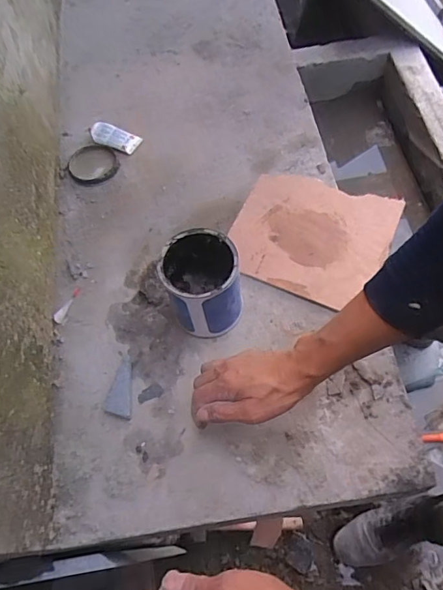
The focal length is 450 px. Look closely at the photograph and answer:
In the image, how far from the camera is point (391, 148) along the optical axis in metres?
1.847

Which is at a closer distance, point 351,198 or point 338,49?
point 351,198

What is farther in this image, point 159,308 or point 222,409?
point 159,308

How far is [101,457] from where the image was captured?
58.0 centimetres

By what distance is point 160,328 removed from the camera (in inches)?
25.87

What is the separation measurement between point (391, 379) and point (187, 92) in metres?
0.655

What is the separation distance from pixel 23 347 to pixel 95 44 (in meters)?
0.752

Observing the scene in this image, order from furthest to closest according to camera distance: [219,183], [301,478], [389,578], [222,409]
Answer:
[389,578] > [219,183] > [301,478] > [222,409]

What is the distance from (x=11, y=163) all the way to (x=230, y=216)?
325 mm

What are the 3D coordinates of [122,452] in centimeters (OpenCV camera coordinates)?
(-12.6, 20.2, 58.1)

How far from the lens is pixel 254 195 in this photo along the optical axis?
0.743m

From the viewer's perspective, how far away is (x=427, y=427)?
1327mm

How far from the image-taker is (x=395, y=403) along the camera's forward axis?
1.895ft

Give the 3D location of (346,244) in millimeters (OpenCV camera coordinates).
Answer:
(192, -77, 692)

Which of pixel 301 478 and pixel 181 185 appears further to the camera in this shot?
pixel 181 185

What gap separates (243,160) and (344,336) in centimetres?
45.5

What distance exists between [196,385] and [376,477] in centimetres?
24.6

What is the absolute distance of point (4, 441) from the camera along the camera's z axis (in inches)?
18.83

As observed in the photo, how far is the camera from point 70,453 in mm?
584

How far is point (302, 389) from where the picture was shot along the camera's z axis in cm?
49.0

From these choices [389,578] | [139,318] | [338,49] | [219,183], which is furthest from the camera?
[338,49]

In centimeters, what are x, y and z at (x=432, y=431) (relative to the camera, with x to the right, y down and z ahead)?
(62.7, 40.4, 131.2)

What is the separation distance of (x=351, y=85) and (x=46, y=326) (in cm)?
166.8
